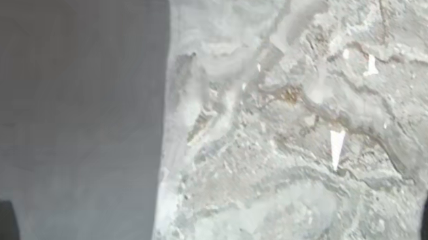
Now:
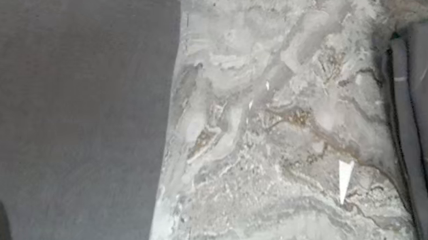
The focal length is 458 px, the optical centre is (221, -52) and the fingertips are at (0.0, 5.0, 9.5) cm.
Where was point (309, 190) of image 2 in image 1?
[303, 160]
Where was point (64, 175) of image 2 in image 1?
[72, 168]
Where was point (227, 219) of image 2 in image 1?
[228, 193]
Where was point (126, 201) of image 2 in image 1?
[131, 187]
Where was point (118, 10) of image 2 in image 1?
[111, 15]
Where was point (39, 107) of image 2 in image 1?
[45, 109]
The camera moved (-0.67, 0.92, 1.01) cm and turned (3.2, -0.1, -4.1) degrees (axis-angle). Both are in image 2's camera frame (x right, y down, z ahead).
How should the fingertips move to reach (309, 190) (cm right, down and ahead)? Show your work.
Match in image 1: (303, 160)
Lens distortion: small, but non-square pixels can throw off triangulation
Estimated depth ≈ 21.2 cm
Right of the camera ≈ 4.0 cm
Down from the camera ≈ 10.5 cm
From the fingertips = (right, down, depth) - fingertips = (4.0, 10.5, 21.2) - (0.0, 5.0, 9.5) = (4.0, 5.5, 11.7) cm
Between the fingers? no
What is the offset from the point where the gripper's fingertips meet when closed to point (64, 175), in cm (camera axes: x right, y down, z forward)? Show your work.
Match in image 1: (72, 168)
Lens distortion: small, but non-square pixels can throw off triangulation
Estimated depth ≈ 14.8 cm
Right of the camera ≈ -5.1 cm
Down from the camera ≈ 6.9 cm
From the fingertips = (right, down, depth) - fingertips = (-5.1, 6.9, 14.8) - (0.0, 5.0, 9.5) = (-5.1, 1.9, 5.3) cm
Between the fingers? no
